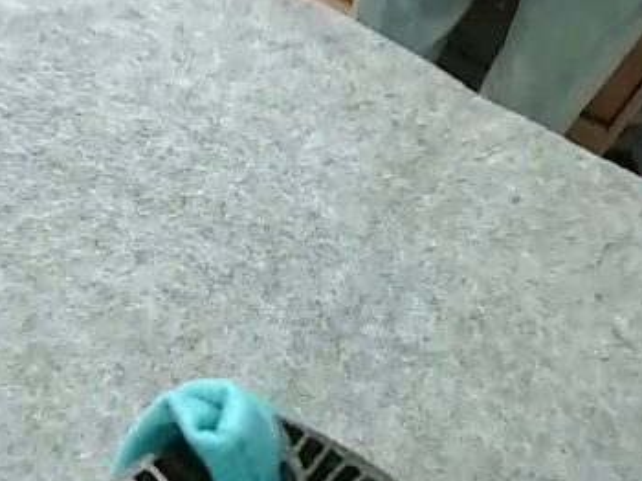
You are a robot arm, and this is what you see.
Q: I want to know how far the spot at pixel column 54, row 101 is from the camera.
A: In this image, the depth of the spot at pixel column 54, row 101 is roughly 10.8 inches.
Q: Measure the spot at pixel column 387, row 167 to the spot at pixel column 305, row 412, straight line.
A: A straight line from the spot at pixel column 387, row 167 to the spot at pixel column 305, row 412 would be 3.8 inches long.
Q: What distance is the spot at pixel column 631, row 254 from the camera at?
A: From where the picture was taken, the spot at pixel column 631, row 254 is about 11.8 inches away.
